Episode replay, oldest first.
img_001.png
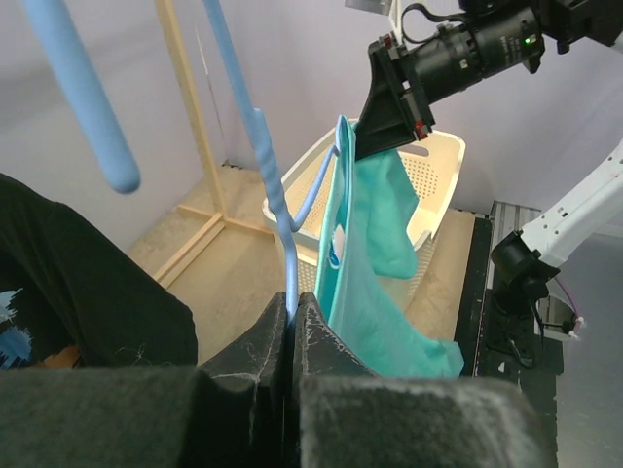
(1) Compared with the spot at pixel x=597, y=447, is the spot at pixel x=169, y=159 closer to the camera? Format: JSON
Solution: {"value": false}
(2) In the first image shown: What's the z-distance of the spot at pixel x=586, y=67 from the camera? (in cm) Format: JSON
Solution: {"value_cm": 64}
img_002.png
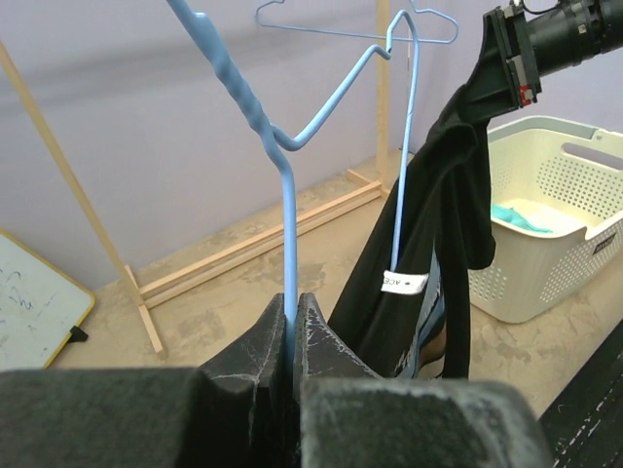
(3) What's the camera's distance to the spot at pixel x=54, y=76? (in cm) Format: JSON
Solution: {"value_cm": 60}
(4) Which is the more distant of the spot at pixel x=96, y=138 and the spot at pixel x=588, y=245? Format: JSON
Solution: {"value": "spot at pixel x=96, y=138"}
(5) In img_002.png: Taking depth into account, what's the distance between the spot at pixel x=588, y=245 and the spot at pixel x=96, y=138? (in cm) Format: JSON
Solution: {"value_cm": 82}
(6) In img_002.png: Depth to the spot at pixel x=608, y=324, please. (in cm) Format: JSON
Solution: {"value_cm": 59}
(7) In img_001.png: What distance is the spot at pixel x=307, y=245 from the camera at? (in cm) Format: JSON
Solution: {"value_cm": 57}
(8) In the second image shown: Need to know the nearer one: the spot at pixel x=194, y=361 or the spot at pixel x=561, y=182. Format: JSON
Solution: {"value": "spot at pixel x=194, y=361"}
